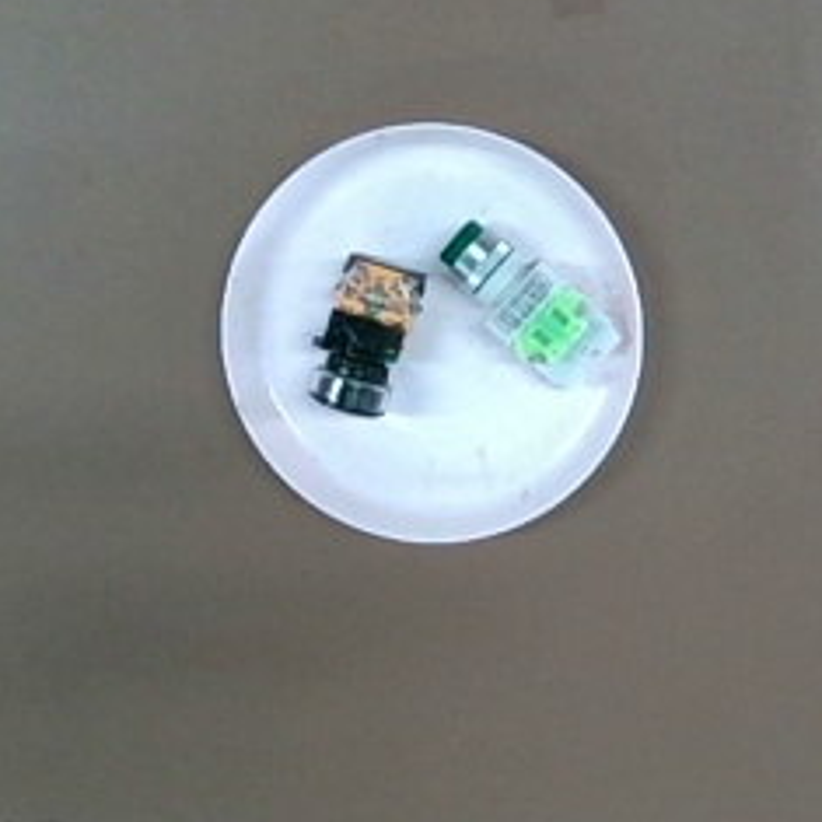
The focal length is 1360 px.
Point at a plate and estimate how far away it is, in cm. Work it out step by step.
Position in the image: (477, 445)
Edge pixels: (222, 332), (641, 332)
Size in the image = 641 - 222 = 419 px
Actual size ≈ 18.6 cm
Distance = focal length · actual size / size in the image = 1360 · 18.6 / 419 = 60.4 cm
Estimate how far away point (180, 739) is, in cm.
63.7
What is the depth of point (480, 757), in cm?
63.3
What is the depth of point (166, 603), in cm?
63.0
